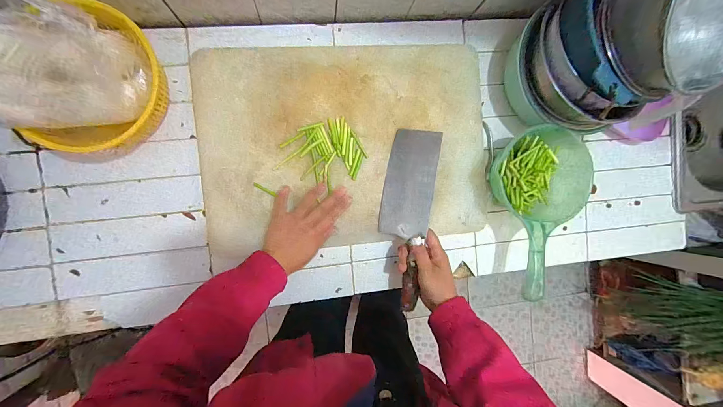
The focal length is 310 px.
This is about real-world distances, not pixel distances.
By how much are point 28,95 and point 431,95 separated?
0.543m

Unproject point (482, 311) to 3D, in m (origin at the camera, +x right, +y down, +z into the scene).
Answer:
(0.544, 0.487, 1.389)

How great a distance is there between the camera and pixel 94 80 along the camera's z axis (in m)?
0.371

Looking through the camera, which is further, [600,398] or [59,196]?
[600,398]

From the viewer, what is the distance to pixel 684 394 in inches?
42.97

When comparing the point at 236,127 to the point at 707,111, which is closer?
the point at 236,127

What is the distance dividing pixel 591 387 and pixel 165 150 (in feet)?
6.375

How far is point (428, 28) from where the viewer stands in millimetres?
576

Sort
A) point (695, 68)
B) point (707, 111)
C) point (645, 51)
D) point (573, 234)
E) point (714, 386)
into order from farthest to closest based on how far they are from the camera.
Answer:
point (714, 386) → point (707, 111) → point (573, 234) → point (645, 51) → point (695, 68)

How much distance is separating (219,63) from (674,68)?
631mm

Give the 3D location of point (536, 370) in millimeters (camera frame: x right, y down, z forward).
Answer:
(806, 766, 1419)

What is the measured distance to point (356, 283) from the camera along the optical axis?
0.562m

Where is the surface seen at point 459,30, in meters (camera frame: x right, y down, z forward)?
(0.183, -0.322, 0.575)

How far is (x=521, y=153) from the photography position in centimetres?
54.8

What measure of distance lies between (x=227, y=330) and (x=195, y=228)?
0.663 feet

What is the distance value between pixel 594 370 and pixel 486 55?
1600 millimetres

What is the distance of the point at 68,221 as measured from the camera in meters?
0.498

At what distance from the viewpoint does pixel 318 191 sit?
20.47 inches

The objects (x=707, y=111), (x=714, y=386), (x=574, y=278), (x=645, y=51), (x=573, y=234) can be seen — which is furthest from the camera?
(x=574, y=278)

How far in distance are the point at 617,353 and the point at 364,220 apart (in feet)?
4.860

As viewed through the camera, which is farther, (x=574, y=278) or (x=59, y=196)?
(x=574, y=278)

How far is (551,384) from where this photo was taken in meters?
1.445

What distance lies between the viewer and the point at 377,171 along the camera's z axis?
54.0 cm
